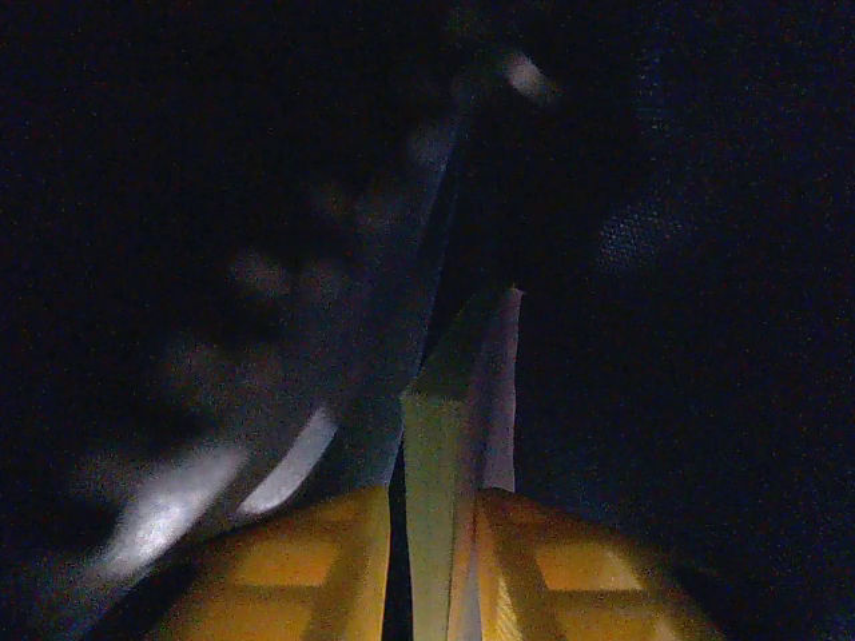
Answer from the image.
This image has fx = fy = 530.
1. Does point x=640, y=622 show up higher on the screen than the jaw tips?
No.
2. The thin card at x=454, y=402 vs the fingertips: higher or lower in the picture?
Higher.
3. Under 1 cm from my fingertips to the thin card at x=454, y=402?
No.
